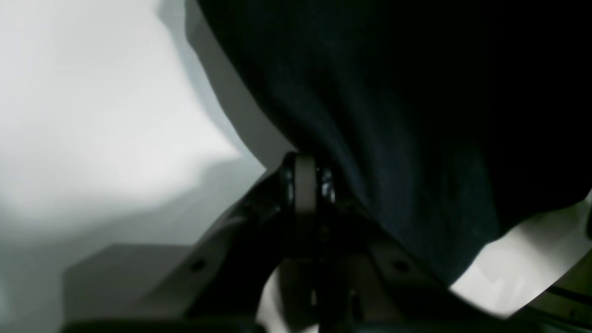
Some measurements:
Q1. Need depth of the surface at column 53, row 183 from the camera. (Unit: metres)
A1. Roughly 0.093 metres

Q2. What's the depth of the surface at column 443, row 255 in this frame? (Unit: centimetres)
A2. Roughly 13.8 centimetres

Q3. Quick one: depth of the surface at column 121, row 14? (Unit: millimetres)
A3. Roughly 98 millimetres

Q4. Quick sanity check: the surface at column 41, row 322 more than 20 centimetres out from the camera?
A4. No

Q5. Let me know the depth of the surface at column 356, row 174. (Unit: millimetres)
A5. Roughly 114 millimetres

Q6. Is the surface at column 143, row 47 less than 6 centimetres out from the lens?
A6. No

